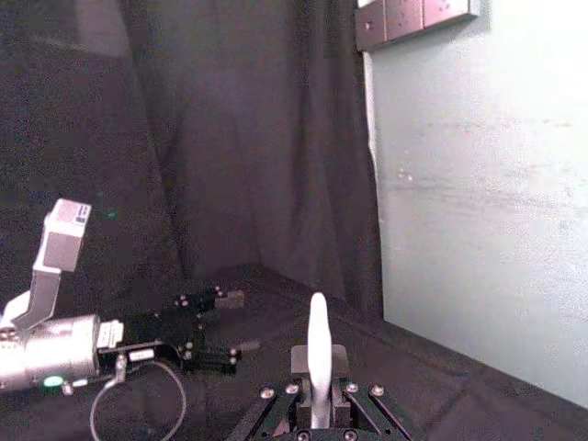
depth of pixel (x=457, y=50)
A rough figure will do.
683mm
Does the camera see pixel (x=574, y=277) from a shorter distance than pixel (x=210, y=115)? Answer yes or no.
Yes
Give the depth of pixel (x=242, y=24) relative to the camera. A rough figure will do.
757mm
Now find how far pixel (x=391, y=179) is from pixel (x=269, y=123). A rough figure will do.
319mm
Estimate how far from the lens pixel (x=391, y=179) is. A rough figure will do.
870mm
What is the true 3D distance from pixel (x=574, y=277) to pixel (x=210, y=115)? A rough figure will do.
752mm
